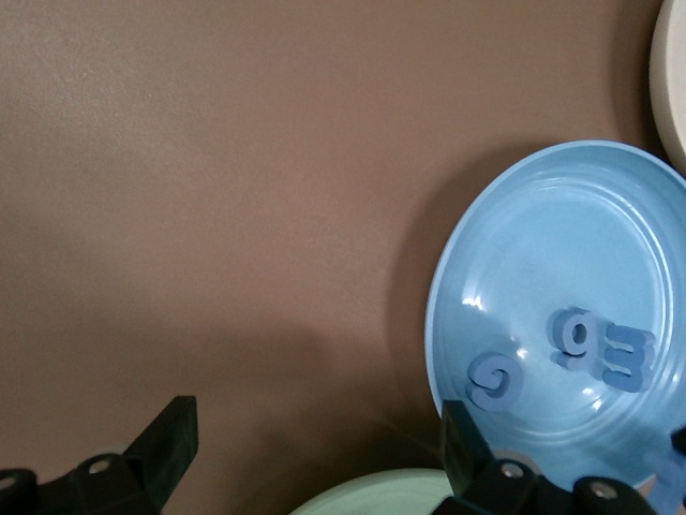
1. How far am I from the blue plate at (577, 231), measured at the fingertips? A rough figure will do. Write numbers in words.
eighteen centimetres
